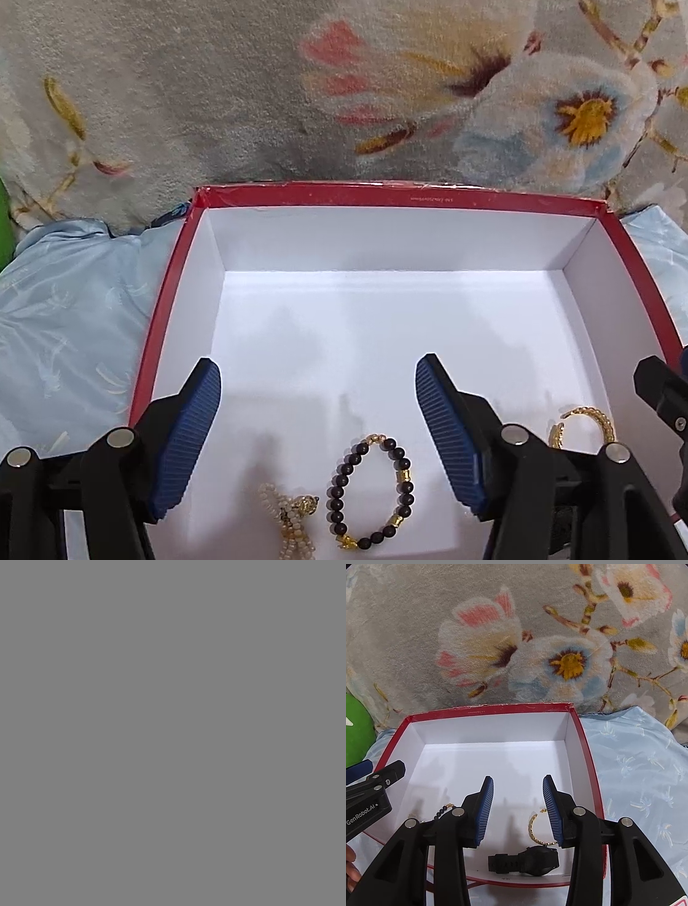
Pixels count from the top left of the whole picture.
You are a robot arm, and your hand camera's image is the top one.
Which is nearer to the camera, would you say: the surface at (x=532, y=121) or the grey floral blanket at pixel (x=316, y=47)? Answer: The grey floral blanket at pixel (x=316, y=47).
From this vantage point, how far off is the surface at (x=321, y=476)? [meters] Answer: Roughly 0.22m.
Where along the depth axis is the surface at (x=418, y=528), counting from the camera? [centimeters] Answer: Roughly 20cm.
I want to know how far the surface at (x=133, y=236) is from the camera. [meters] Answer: Roughly 0.35m.
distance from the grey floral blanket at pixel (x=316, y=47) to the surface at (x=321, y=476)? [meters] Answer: Roughly 0.29m.
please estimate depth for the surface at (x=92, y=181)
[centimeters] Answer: Roughly 32cm.
